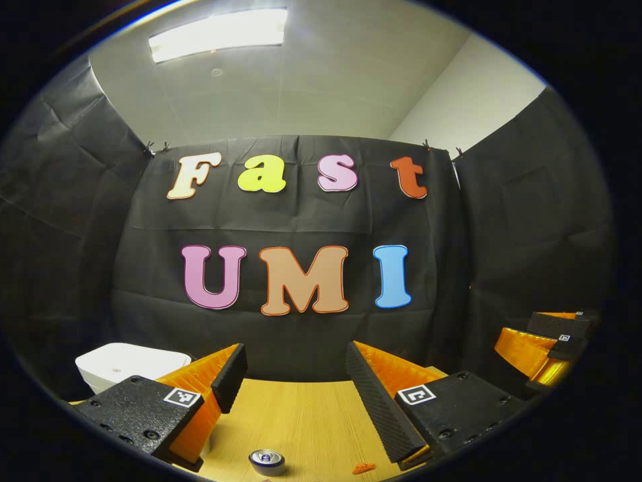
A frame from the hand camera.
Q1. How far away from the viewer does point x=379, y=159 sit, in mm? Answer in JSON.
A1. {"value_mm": 913}

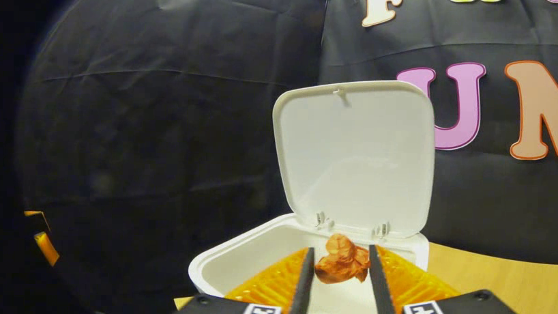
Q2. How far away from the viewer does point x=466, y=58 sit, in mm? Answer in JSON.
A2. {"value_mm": 439}

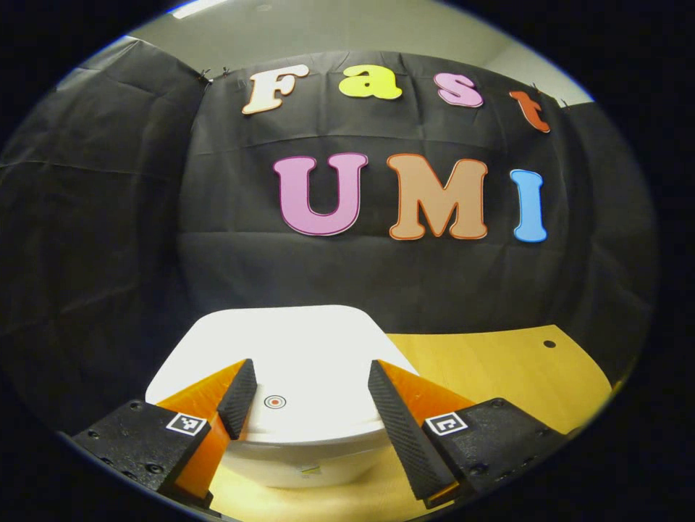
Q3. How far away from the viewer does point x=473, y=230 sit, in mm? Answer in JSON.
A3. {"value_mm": 673}

